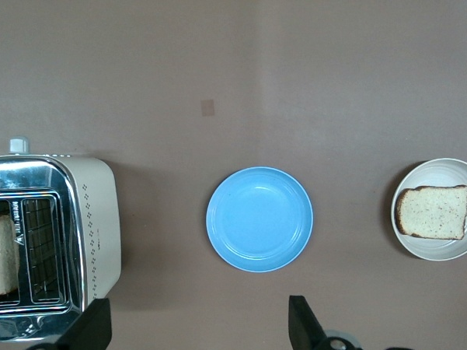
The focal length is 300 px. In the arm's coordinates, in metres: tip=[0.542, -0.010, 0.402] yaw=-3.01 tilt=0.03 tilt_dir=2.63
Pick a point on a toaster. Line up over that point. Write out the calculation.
Toaster: pixel (86, 225)
Going straight down, the gripper lands at: (210, 201)
Gap right in the image ≈ -0.168 m
Gap up in the image ≈ -0.009 m
Image right, in the arm's axes = (cos(yaw), sin(yaw)) = (cos(-3.01), sin(-3.01)) = (-0.991, -0.131)
Image up, in the arm's axes = (-sin(yaw), cos(yaw)) = (0.131, -0.991)
Move = gap right × image right + gap up × image up = -0.168 × (-0.991, -0.131) + (-0.009) × (0.131, -0.991) = (0.165, 0.031) m
Goal = tip + move = (0.542, -0.010) + (0.165, 0.031) = (0.707, 0.021) m
Distance to move = √(0.165² + 0.031²) = 0.168 m
Lined up before the move (within 0.02 m)? 0.168 ≥ 0.02, so no
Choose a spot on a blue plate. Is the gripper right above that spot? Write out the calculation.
Blue plate: pixel (259, 218)
Going straight down, the gripper lands at: (210, 201)
Gap right in the image ≈ 0.093 m
Gap up in the image ≈ -0.038 m
Image right, in the arm's axes = (cos(yaw), sin(yaw)) = (cos(-3.01), sin(-3.01)) = (-0.991, -0.131)
Image up, in the arm's axes = (-sin(yaw), cos(yaw)) = (0.131, -0.991)
Move = gap right × image right + gap up × image up = 0.093 × (-0.991, -0.131) + (-0.038) × (0.131, -0.991) = (-0.097, 0.025) m
Goal = tip + move = (0.542, -0.010) + (-0.097, 0.025) = (0.445, 0.015) m
Distance to move = √((-0.097)² + 0.025²) = 0.100 m
Lined up (within 0.02 m)? 0.100 ≥ 0.02, so no
